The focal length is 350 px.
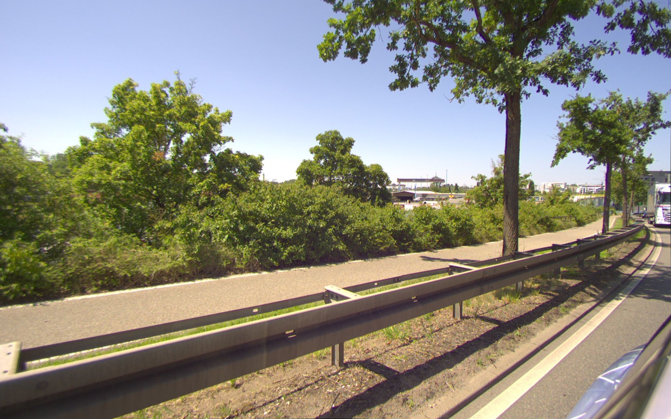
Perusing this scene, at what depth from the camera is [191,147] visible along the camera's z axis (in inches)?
314

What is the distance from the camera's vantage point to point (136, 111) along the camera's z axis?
7.50 metres

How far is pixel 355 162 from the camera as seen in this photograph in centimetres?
1547

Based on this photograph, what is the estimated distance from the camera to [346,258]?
7807mm

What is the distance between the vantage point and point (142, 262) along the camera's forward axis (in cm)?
531

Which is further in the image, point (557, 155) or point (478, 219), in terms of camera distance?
point (557, 155)

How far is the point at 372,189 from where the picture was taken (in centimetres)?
1720

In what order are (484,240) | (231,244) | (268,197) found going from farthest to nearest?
1. (484,240)
2. (268,197)
3. (231,244)

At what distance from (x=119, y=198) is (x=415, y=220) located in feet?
25.2

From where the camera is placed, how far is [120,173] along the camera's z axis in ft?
23.4

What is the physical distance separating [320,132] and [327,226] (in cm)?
1026

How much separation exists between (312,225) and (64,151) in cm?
588

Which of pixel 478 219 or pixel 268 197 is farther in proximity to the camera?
pixel 478 219

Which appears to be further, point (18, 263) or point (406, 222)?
point (406, 222)

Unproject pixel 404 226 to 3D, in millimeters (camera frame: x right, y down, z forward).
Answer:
(2007, 560, 9503)

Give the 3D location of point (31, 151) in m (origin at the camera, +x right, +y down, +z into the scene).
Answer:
(-5.20, -0.92, 6.04)

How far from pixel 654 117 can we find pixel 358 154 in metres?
19.9

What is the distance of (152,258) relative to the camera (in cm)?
550

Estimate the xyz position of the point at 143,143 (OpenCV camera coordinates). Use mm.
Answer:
(-4423, -1418, 8196)

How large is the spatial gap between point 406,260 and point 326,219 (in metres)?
2.09

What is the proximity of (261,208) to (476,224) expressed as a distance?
894 centimetres

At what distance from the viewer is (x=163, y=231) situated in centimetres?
642

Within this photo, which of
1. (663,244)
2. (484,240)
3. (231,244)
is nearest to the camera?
(231,244)
